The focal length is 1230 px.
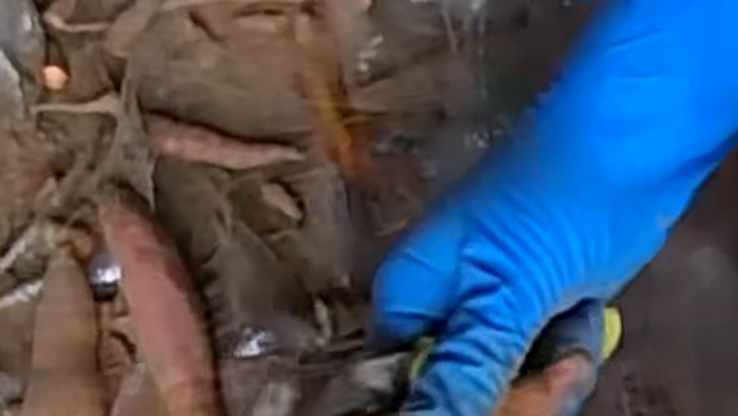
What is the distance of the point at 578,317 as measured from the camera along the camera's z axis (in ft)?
1.168

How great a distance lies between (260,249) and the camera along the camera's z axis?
0.479m

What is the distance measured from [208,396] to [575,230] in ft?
0.554

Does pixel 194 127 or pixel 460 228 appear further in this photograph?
pixel 194 127

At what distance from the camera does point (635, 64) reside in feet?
1.150

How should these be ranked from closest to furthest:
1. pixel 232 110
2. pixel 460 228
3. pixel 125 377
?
pixel 460 228
pixel 125 377
pixel 232 110

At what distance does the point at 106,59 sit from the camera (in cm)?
51.0

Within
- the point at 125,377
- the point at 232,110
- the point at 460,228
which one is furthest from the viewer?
the point at 232,110

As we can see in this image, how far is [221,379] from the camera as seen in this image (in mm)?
452

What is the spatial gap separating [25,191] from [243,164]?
9.0 centimetres

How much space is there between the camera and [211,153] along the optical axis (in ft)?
1.636

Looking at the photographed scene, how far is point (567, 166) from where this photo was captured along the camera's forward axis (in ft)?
1.119

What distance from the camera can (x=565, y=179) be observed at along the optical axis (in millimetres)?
340

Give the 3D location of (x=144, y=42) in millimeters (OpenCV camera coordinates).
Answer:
(-96, -71, 522)

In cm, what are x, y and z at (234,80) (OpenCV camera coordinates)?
(-5.8, -5.5, 52.4)

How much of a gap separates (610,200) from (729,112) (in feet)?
0.166

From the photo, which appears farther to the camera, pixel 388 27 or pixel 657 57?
pixel 388 27

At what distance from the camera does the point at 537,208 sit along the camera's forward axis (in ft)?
1.109

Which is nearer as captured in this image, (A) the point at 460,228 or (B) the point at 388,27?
(A) the point at 460,228

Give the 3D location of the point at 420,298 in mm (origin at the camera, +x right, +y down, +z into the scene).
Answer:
(15, 25, 347)

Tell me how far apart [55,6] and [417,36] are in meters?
0.159

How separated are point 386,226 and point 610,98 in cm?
15.4

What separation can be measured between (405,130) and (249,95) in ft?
0.240
